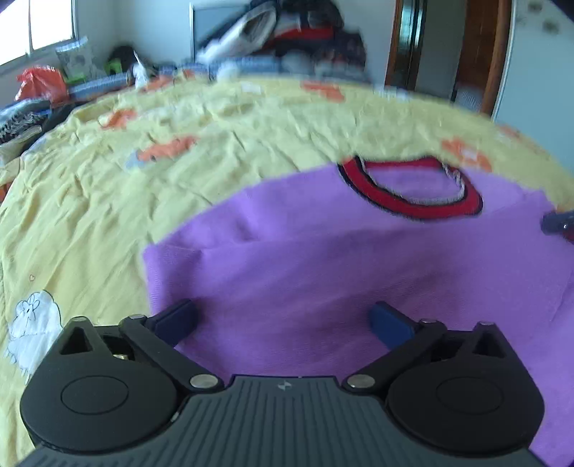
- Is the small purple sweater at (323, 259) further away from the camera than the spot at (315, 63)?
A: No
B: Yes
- A
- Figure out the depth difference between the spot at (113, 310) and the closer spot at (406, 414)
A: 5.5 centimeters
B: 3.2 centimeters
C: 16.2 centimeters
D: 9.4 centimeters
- D
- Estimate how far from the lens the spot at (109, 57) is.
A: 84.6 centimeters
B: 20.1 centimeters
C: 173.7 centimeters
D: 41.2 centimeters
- C
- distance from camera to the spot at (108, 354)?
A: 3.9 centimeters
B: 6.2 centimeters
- B
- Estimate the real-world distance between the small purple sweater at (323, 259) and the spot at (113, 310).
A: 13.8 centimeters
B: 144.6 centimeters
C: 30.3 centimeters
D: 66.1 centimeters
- A
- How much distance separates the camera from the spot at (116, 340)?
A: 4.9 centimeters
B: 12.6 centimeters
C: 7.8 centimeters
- C
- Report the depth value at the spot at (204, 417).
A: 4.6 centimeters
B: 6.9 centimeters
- A
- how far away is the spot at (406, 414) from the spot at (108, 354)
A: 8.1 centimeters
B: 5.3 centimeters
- A
